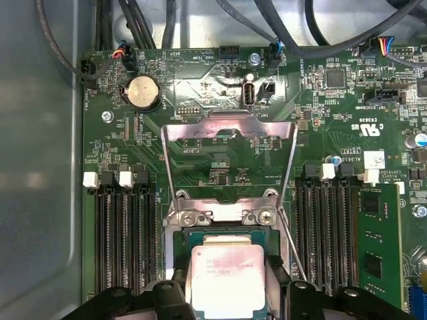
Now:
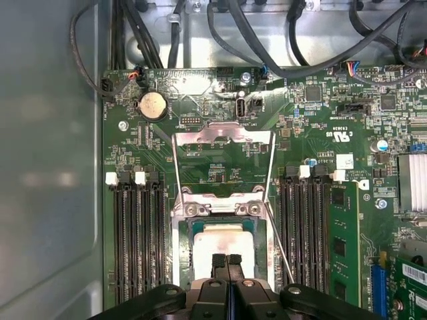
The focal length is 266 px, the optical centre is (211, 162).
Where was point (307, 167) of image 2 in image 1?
[331, 165]
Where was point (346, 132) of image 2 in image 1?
[376, 124]
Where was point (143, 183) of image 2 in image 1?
[130, 185]
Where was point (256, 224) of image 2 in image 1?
[268, 235]
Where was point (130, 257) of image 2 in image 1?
[114, 276]
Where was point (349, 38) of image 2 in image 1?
[376, 14]
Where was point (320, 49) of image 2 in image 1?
[341, 27]
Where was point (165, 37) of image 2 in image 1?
[159, 14]
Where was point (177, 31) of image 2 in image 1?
[174, 7]
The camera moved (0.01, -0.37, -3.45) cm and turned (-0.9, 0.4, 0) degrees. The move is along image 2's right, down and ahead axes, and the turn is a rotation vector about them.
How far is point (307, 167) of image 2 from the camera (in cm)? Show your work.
In image 1: (331, 165)
Lens distortion: small
With the camera's turn undone = (331, 165) rotated by (0.9, -0.4, 0) degrees = (329, 161)
Shift in x = 329 − 307 = 22 px
Pixels from centre = 329 − 211 = 118 px
Depth = (focal length × move right − pixels from centre × move ahead) ÷ shift = (266 × 0.01 − 118 × (-3.45)) ÷ 22 = (2.66 − (-407.1)) ÷ 22 = 409.76 ÷ 22 = 18.6 cm
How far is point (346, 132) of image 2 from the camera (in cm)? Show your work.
In image 1: (376, 124)
Lens distortion: small
With the camera's turn undone = (376, 124) rotated by (0.9, -0.4, 0) degrees = (374, 120)
Shift in x = 374 − 346 = 28 px
Pixels from centre = 374 − 211 = 163 px
Depth = (focal length × move right − pixels from centre × move ahead) ÷ shift = (266 × 0.01 − 163 × (-3.45)) ÷ 28 = (2.66 − (-562.35)) ÷ 28 = 565.01 ÷ 28 = 20.2 cm
